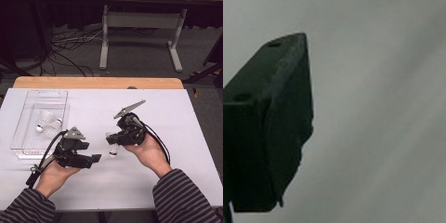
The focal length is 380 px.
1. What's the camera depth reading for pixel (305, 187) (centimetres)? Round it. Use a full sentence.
From the look of it, pixel (305, 187) is 17 cm from the camera.
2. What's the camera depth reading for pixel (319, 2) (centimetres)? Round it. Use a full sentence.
From the look of it, pixel (319, 2) is 20 cm from the camera.
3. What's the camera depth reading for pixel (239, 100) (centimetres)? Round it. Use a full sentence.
From the look of it, pixel (239, 100) is 8 cm from the camera.
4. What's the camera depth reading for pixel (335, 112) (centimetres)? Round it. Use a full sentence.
From the look of it, pixel (335, 112) is 18 cm from the camera.
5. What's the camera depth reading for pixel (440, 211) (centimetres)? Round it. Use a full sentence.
From the look of it, pixel (440, 211) is 17 cm from the camera.
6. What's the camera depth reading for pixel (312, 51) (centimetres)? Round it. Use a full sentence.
From the look of it, pixel (312, 51) is 19 cm from the camera.
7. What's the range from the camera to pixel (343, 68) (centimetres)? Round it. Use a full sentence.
From where the picture was taken, pixel (343, 68) is about 19 cm away.
